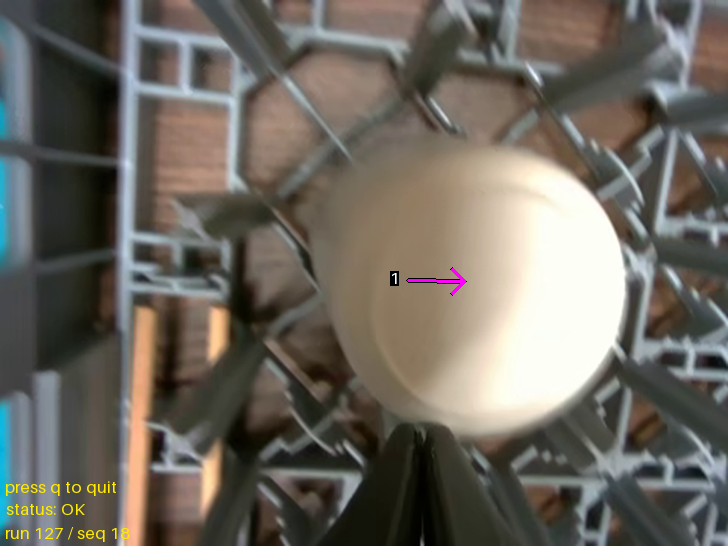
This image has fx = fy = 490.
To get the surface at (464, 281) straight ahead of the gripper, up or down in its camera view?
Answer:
To be aimed dead at the surface at (464, 281), I should move in my camera view up.
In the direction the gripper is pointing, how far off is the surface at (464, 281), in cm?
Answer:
In the gripper's forward direction, the gap from the tips to the surface at (464, 281) measures 0.8 cm.
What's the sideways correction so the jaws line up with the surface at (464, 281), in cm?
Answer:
The arm's lateral step to align the jaws with the surface at (464, 281) is 0.8 cm to the right.
